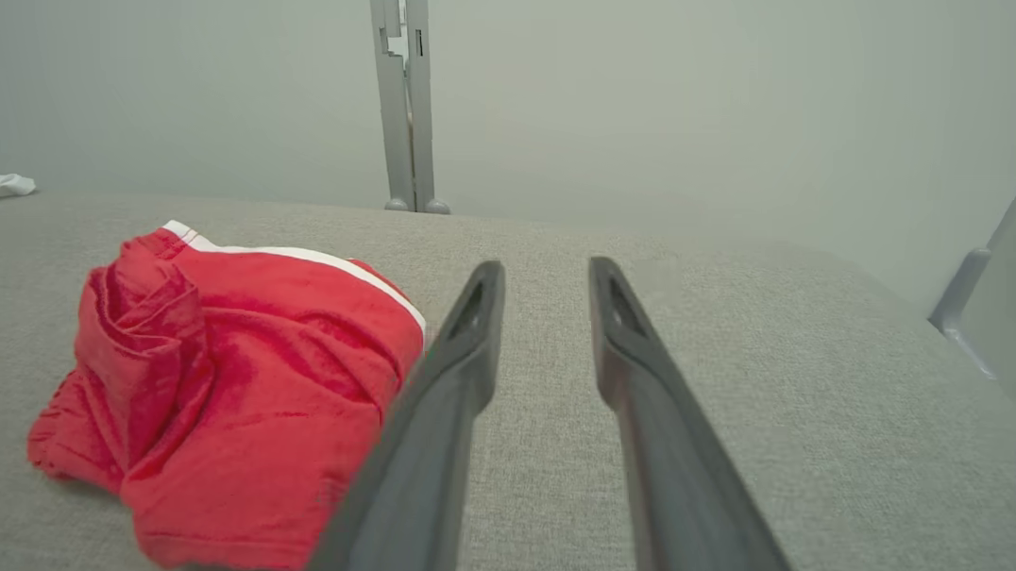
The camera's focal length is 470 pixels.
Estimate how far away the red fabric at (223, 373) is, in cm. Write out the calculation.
Actual span ~ 13.9 cm
Endpoints: (138, 541), (284, 256)
Span in pixels = sqrt((284 - 138)**2 + (541 - 256)**2) = 320 px
Depth = focal length * actual span / span in pixels = 470 * 13.9 / 320 = 20.4 cm
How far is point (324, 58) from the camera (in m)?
0.678
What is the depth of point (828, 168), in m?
0.732
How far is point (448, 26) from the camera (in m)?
0.660
